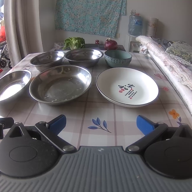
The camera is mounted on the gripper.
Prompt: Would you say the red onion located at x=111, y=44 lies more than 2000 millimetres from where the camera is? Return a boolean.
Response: False

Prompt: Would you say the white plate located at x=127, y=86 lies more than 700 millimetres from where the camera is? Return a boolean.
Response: False

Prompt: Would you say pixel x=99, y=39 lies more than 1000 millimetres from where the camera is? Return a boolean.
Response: True

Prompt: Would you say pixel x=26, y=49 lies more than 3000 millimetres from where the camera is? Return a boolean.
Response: False

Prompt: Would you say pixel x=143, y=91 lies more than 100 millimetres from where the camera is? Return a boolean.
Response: True

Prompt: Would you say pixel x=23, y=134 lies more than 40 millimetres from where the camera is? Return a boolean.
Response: True

